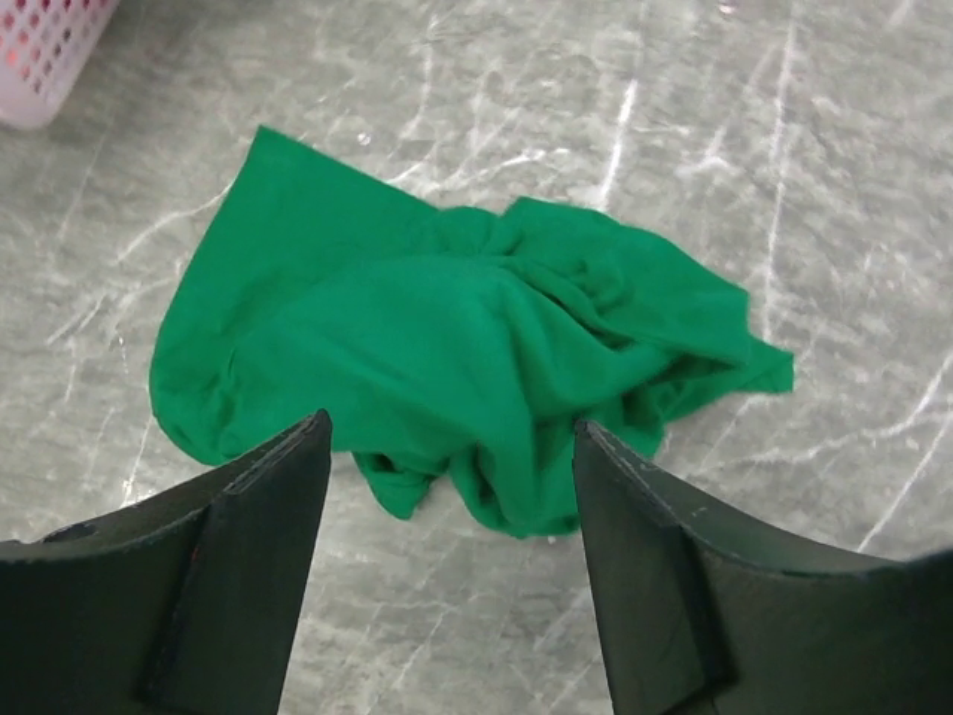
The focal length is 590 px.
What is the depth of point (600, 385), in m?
0.292
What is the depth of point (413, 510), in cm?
31.6
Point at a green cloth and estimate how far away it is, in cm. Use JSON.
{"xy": [454, 335], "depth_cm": 27.4}
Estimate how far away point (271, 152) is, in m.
0.337
